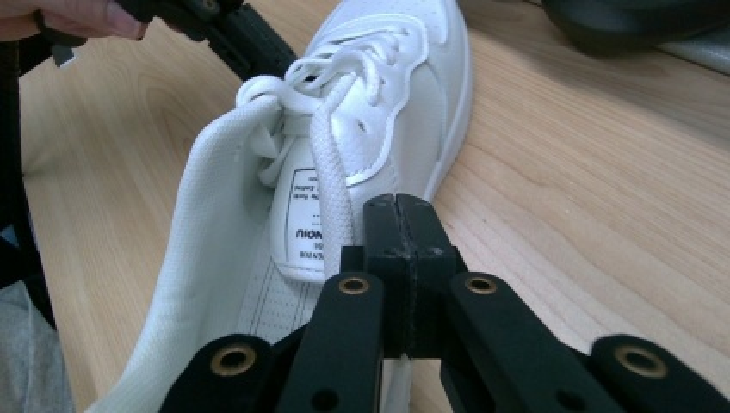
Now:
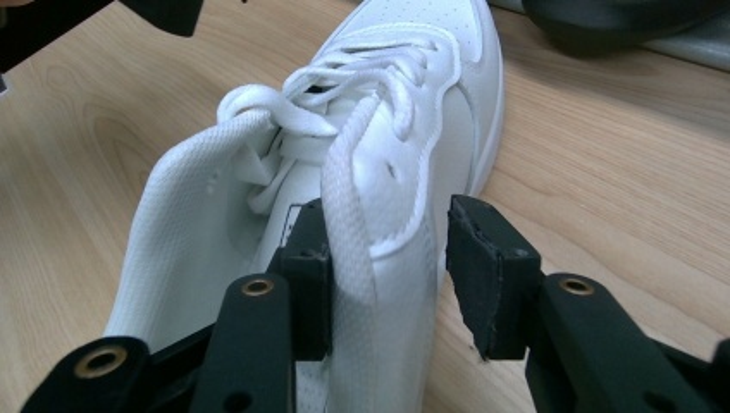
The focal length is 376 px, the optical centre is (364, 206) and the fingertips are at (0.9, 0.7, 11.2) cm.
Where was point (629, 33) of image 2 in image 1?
[636, 36]
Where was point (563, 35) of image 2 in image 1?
[578, 34]
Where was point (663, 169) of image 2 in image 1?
[653, 169]
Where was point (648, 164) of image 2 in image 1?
[639, 163]
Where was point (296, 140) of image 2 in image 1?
[296, 120]
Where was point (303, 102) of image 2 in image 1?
[302, 88]
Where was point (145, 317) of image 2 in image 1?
[186, 262]
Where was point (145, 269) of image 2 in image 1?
[190, 220]
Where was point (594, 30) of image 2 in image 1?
[603, 31]
